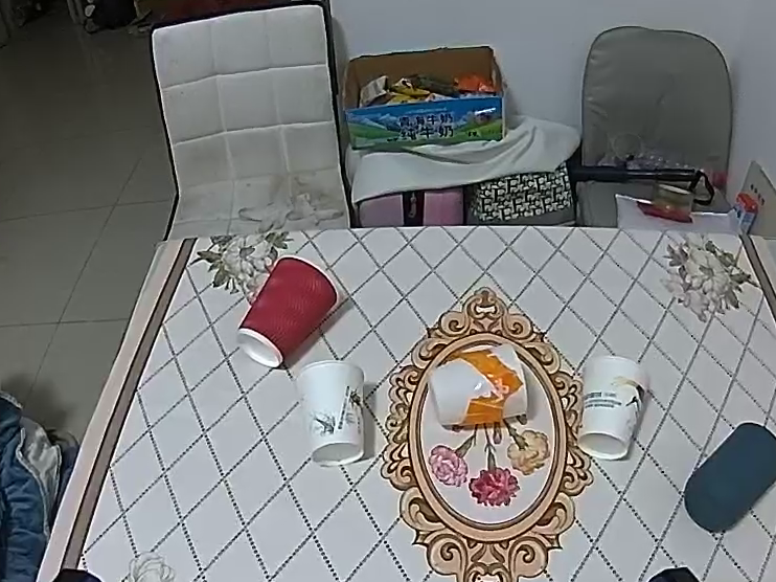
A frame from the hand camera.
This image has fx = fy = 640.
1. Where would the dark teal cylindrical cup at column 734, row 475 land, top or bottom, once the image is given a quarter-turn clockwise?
bottom
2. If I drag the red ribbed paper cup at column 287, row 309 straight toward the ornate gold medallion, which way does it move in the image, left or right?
right
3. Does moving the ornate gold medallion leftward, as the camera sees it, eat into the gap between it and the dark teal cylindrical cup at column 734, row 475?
no
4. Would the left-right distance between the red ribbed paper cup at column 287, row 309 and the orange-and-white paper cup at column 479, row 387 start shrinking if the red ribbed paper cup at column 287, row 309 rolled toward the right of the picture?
yes
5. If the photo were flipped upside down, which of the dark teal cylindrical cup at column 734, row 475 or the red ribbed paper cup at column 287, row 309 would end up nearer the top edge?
the dark teal cylindrical cup
